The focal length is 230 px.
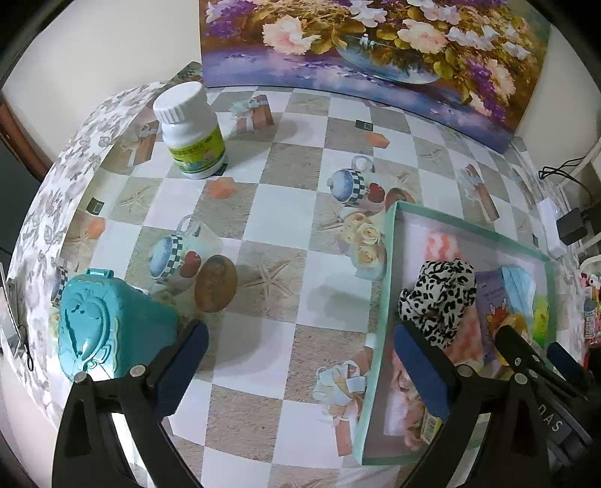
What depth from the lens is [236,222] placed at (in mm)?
221

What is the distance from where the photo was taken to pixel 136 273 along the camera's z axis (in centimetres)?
19.8

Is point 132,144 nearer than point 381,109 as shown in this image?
Yes

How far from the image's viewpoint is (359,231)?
0.22m

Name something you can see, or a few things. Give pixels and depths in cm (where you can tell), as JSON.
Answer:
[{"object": "flower painting", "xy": [376, 49]}, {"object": "tray", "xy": [383, 300], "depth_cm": 18.1}, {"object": "teal case", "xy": [109, 327], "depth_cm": 9.7}, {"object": "white bottle", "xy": [190, 131], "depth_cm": 17.3}, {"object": "spotted scrunchie", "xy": [438, 300], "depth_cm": 14.5}, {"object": "checkered tablecloth", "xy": [282, 225], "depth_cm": 22.1}]

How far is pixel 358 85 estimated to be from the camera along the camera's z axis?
288mm

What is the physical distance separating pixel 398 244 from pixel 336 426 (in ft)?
0.59

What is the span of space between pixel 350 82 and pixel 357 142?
5.46 inches

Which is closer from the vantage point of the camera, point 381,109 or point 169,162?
point 169,162

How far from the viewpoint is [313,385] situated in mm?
172

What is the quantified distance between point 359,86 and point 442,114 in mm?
156

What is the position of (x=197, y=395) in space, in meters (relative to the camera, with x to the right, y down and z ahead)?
(-0.090, 0.122, 0.163)

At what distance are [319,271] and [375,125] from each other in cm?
23.1

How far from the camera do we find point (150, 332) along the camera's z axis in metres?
0.13

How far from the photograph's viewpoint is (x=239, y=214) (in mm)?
224

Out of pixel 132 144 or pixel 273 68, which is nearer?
pixel 132 144

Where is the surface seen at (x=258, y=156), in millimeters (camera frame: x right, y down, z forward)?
(-48, -120, 251)

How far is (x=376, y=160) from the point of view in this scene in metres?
0.25
